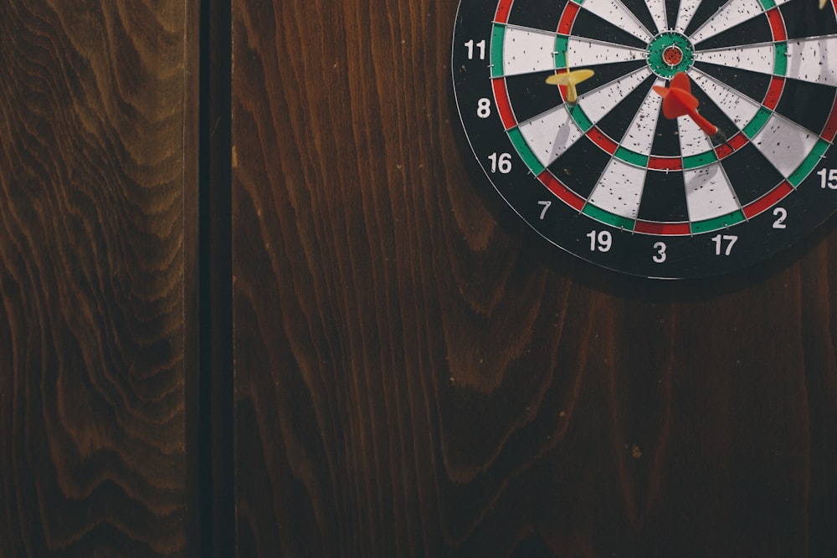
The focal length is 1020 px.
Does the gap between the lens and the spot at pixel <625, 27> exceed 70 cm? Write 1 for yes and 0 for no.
1
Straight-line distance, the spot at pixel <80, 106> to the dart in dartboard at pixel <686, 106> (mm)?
I get 645 mm.
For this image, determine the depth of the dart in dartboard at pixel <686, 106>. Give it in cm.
100.1 cm, roughly.
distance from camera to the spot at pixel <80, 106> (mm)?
About 1115 mm from the camera.
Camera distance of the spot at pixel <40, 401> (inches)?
44.3 in.
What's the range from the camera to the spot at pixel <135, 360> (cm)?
Its depth is about 111.8 cm.
